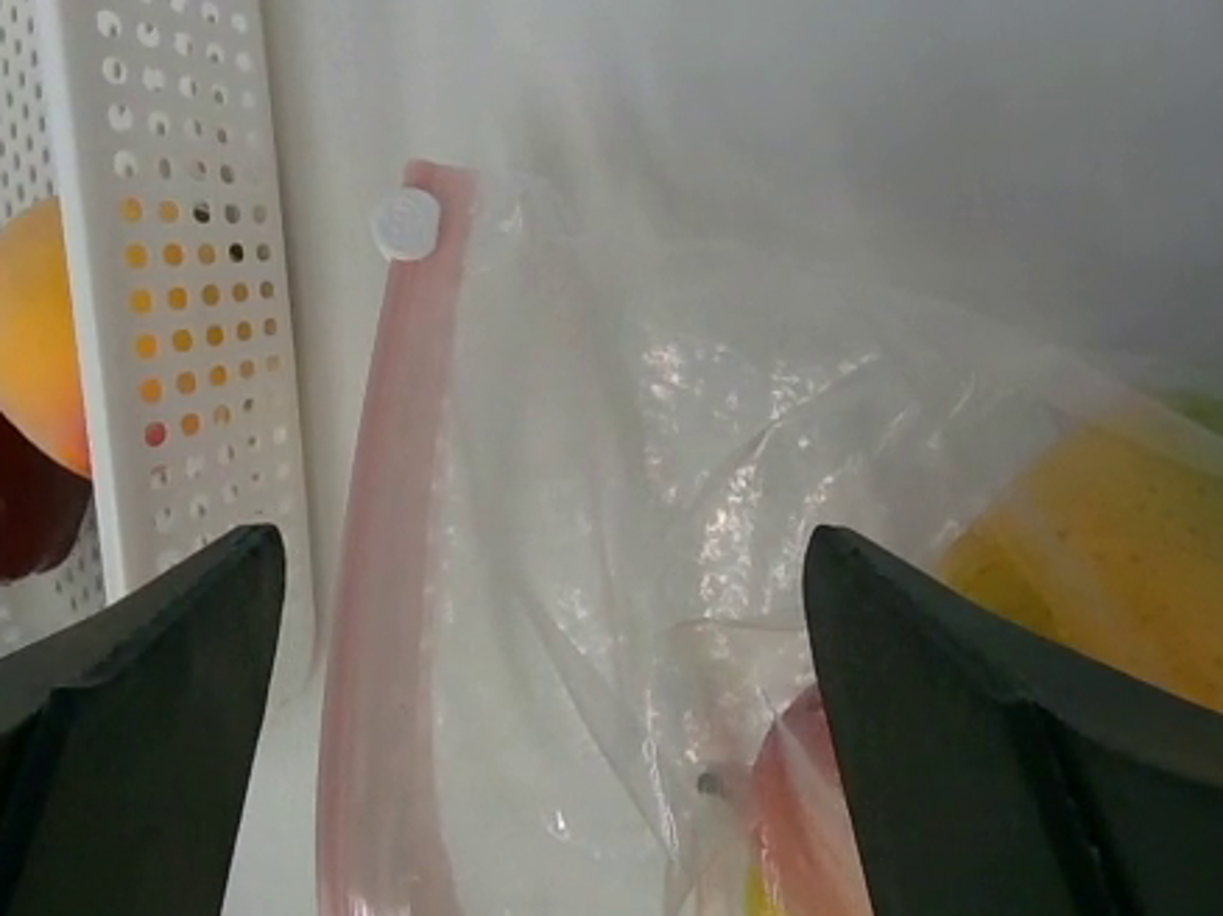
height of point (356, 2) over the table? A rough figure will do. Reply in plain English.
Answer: Its height is 0 centimeters.
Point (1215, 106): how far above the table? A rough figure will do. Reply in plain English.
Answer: It's 0 centimeters up.
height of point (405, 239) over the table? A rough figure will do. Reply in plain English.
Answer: Its height is 6 centimeters.
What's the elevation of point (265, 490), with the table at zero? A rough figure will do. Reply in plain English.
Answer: Its height is 3 centimeters.
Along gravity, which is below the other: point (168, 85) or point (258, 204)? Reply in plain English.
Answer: It's point (258, 204).
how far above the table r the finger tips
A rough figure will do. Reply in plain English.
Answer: I'd estimate 12 centimeters.
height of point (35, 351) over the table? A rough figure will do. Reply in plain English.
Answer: Its height is 8 centimeters.
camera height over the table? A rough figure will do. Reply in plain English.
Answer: It's 23 centimeters up.
